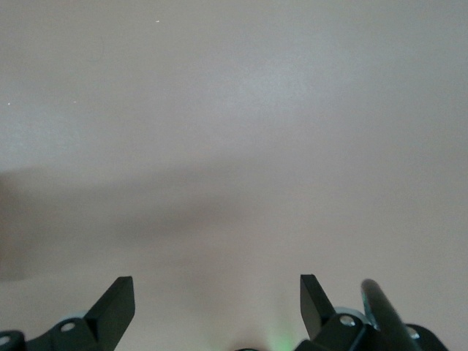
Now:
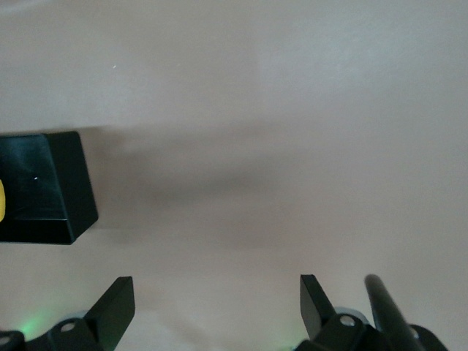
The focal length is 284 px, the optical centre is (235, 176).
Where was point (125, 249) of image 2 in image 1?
[30, 289]
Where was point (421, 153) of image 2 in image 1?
[293, 167]
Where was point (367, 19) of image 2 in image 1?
[234, 61]
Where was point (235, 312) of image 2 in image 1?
[152, 337]
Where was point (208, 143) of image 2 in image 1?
[109, 172]
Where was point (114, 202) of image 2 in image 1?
[15, 240]
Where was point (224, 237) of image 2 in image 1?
[133, 261]
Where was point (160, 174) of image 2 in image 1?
[64, 205]
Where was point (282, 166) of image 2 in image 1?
[180, 187]
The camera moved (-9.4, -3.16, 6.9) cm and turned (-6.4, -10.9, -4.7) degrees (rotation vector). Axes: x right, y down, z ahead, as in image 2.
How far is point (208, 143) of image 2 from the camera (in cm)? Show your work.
Match in image 1: (109, 172)
Lens distortion: small
Without the rotation = (109, 172) rotated by (6.4, 10.9, 4.7) degrees = (170, 134)
Disparity in x = 170 - 208 = -38 px
Pixels from centre = 170 - 235 = -65 px
Depth = (focal length · move right - pixels from centre · move ahead) / disparity = (284 · (-9.4) - (-65) · 6.9) / (-38) = (-2669.6 - (-448.5)) / (-38) = -2221.1 / (-38) = 58.4 cm
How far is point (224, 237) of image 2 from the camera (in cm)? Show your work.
Match in image 1: (133, 261)
Lens distortion: small
Without the rotation = (133, 261) rotated by (6.4, 10.9, 4.7) degrees = (188, 218)
Disparity in x = 188 - 224 = -36 px
Pixels from centre = 188 - 235 = -47 px
Depth = (focal length · move right - pixels from centre · move ahead) / disparity = (284 · (-9.4) - (-47) · 6.9) / (-36) = (-2669.6 - (-324.3)) / (-36) = -2345.3 / (-36) = 65.1 cm
